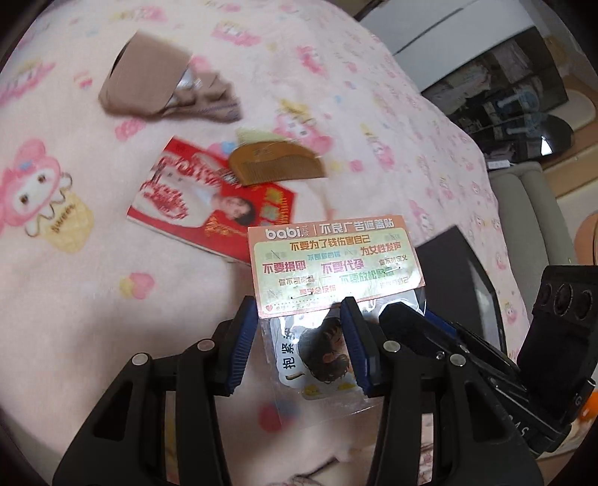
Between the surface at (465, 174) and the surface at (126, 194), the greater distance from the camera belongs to the surface at (465, 174).
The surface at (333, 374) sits 115 millimetres from the camera.
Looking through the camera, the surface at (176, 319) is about 135 millimetres away.
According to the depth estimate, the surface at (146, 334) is 117 millimetres from the camera.
